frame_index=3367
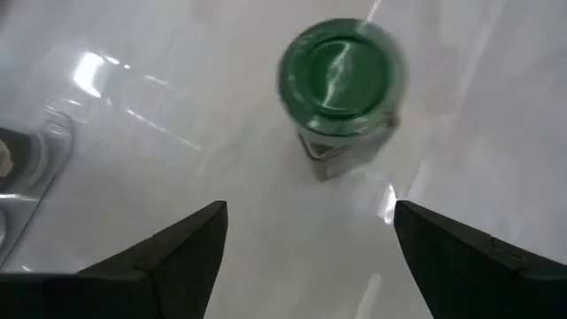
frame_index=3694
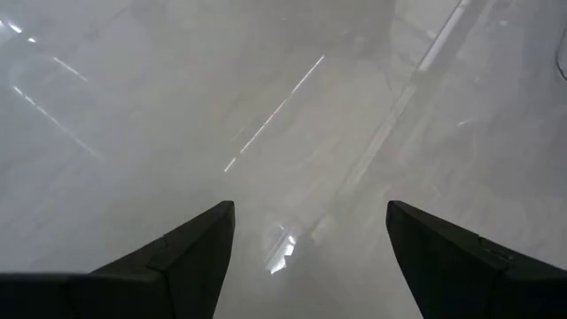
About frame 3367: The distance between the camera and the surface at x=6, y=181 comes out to 20 cm.
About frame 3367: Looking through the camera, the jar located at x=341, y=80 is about 10 cm away.
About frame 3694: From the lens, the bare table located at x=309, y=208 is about 17 cm away.
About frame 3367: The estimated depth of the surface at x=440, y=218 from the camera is 9 cm.
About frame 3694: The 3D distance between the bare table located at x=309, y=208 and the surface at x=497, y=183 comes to 14 cm.
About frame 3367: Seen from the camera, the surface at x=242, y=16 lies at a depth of 24 cm.
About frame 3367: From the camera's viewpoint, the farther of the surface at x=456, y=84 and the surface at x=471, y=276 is the surface at x=456, y=84.
